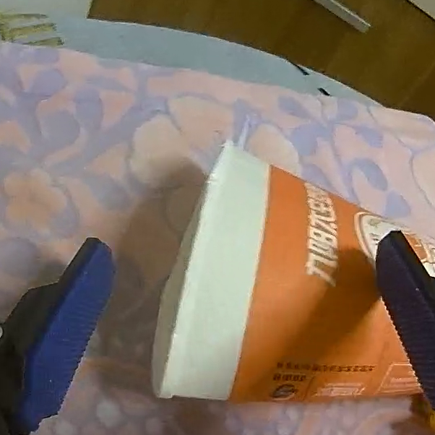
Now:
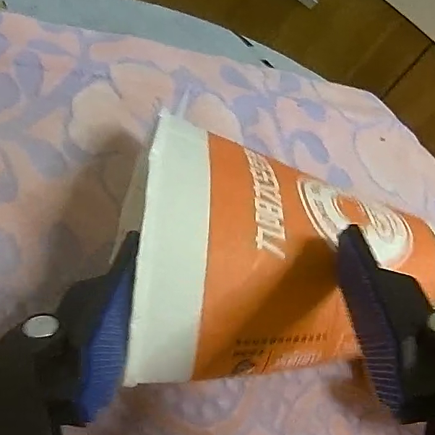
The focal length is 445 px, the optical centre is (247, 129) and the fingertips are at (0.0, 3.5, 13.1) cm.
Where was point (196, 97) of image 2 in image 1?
[255, 129]
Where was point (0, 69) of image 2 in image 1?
[59, 105]
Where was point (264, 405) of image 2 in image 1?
[323, 433]
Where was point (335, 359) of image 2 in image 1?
[392, 393]
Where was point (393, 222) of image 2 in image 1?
out of view
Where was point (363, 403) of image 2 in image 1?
[419, 430]
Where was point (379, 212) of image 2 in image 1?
out of view
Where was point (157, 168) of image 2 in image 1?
[214, 196]
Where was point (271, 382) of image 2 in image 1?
[330, 411]
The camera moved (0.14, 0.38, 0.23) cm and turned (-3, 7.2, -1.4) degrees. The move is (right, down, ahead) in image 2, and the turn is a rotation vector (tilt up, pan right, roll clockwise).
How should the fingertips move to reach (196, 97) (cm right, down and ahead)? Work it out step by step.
Same point in image 1: (255, 129)
Lens distortion: small
Corrected for the turn = (255, 129) rotated by (3, -7.2, 1.4) degrees = (199, 105)
Parallax in y = 105 - 97 = 8 px, too small to triangulate
Depth by eye ~ 21.7 cm
Right of the camera = (x - centre x) * depth / focal length = (196 - 247) * 21.7 / 445 = -2.5 cm
Down from the camera = (y - centre y) * depth / focal length = (97 - 129) * 21.7 / 445 = -1.6 cm
Offset = (right, down, depth) - fingertips = (-2.5, -1.6, 21.7) - (0.0, 3.5, 13.1) = (-2.5, -5.1, 8.6) cm
Would closing now pinch that exact spot? no
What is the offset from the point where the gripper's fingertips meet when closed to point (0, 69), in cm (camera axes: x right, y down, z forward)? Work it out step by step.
Same point in image 1: (59, 105)
Lens distortion: too large to triangulate
Depth by eye ~ 16.3 cm
Right of the camera ~ -10.3 cm
Down from the camera ~ -2.5 cm
Offset = (right, down, depth) - fingertips = (-10.3, -2.5, 16.3) - (0.0, 3.5, 13.1) = (-10.3, -6.0, 3.2) cm
Would closing now pinch that exact spot? no
